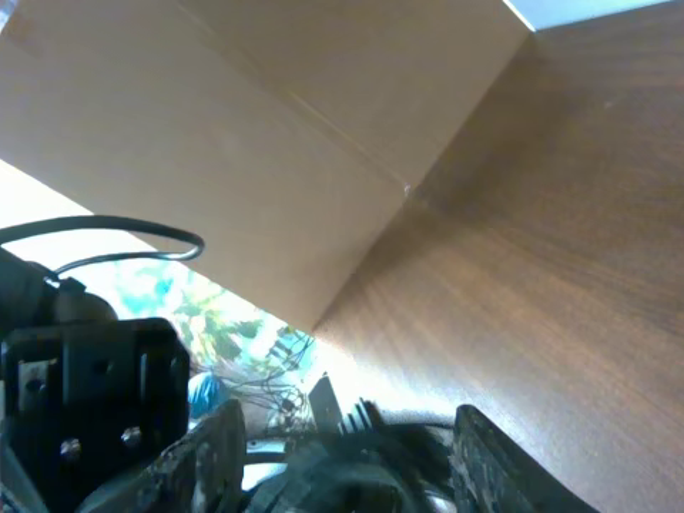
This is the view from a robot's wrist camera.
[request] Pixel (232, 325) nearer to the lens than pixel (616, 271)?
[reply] No
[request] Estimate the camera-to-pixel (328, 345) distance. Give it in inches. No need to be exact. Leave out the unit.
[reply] 38
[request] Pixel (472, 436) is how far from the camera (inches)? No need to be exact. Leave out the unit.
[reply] 3
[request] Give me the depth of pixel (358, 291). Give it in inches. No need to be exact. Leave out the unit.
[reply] 39
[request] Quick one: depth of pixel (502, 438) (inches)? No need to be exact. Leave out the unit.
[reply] 3
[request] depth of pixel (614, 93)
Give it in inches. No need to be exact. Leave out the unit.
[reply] 25
